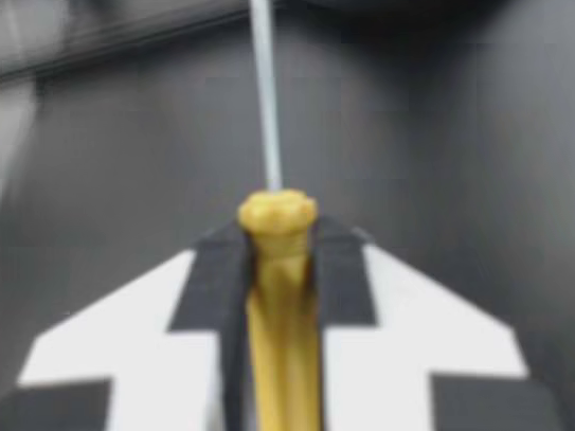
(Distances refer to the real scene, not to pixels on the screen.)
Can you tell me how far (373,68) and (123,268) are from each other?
218 mm

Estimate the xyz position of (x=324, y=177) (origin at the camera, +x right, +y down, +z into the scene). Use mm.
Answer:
(22, -23, 413)

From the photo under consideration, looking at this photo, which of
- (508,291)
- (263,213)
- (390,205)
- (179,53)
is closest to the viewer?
(263,213)

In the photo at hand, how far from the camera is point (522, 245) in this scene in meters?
0.342

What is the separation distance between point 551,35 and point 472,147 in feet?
0.363

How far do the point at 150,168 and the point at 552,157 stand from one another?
10.16 inches

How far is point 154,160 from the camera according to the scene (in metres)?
0.475

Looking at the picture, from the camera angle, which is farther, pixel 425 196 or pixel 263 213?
pixel 425 196

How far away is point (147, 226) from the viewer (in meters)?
0.428

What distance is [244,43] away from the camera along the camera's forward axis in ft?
1.795

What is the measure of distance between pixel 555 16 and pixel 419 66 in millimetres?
95

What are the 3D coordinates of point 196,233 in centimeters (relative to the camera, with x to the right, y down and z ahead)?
(-5.5, 1.1, 41.0)

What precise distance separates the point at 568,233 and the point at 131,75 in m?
0.371

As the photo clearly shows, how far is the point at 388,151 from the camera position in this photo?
413 mm

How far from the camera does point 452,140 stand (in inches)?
15.92

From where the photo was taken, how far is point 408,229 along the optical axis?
36.7cm

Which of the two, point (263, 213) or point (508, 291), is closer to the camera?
point (263, 213)

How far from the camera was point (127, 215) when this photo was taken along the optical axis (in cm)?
44.1

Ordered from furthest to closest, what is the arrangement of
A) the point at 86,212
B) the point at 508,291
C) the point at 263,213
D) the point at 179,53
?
the point at 179,53 > the point at 86,212 > the point at 508,291 > the point at 263,213

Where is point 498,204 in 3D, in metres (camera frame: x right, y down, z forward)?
(0.112, -0.006, 0.363)

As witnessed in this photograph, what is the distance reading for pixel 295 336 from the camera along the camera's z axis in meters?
0.121

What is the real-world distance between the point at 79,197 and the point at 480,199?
0.269 m

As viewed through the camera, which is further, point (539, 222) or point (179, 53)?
point (179, 53)
